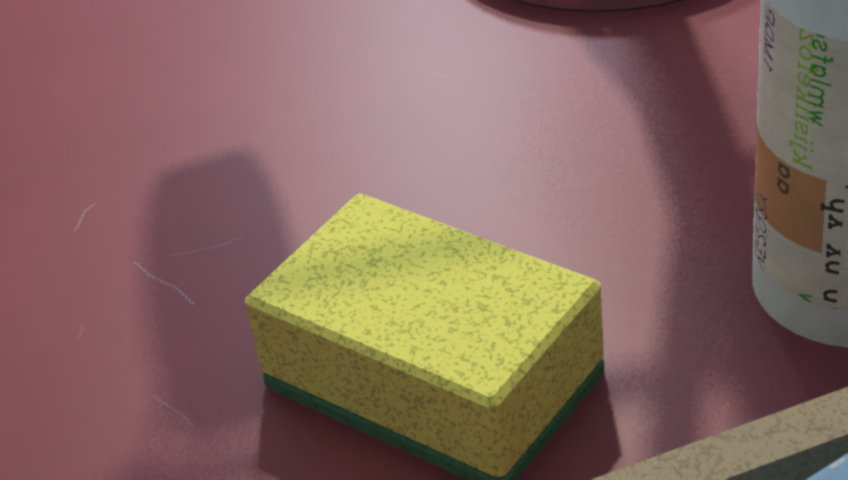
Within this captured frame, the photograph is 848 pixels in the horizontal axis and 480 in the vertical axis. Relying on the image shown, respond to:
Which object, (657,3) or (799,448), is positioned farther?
(657,3)

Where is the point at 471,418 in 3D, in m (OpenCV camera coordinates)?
(0.013, 0.049, 0.450)

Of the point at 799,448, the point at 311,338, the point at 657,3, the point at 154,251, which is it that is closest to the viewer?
the point at 799,448

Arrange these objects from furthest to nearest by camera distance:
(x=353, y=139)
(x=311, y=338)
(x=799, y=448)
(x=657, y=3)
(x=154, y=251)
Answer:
(x=657, y=3) → (x=353, y=139) → (x=154, y=251) → (x=311, y=338) → (x=799, y=448)

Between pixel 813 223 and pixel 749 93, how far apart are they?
0.136 meters

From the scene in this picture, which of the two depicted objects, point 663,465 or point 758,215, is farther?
point 758,215

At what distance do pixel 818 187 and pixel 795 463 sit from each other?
6.57 inches

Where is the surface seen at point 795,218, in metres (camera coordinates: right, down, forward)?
(0.107, -0.006, 0.475)

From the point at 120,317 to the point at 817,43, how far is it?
241 millimetres

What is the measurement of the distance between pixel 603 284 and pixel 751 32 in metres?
0.152

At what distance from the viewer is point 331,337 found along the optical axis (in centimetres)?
46.9

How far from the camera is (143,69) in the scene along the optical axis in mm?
651

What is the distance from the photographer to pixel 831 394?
319mm

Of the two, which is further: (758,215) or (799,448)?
(758,215)

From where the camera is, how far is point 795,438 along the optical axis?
0.311 m

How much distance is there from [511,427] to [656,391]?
0.190 feet

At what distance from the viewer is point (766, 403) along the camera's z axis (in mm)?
481

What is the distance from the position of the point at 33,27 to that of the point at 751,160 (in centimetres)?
30.4

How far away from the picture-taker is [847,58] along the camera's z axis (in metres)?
0.431

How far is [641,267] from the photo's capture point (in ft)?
1.746

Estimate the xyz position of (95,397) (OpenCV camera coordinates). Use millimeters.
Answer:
(-102, 49, 512)

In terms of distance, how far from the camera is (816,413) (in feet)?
1.034

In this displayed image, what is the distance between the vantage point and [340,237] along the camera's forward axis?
500 millimetres
